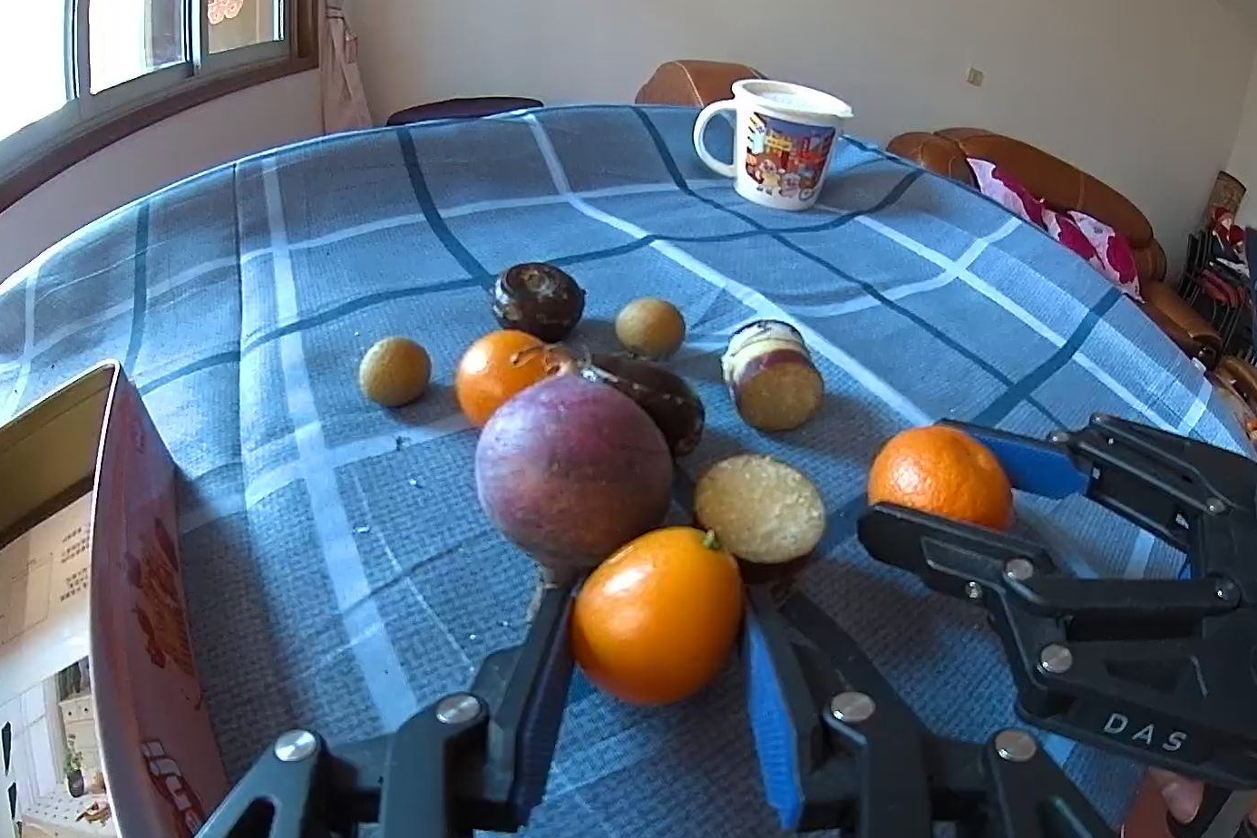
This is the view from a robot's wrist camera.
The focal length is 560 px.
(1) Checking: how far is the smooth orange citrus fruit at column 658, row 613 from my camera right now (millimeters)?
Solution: 101 millimetres
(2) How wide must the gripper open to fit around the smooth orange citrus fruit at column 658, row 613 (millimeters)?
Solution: 38 millimetres
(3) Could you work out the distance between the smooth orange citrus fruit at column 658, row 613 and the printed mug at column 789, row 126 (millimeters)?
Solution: 397 millimetres
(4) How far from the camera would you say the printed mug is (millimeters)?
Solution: 358 millimetres
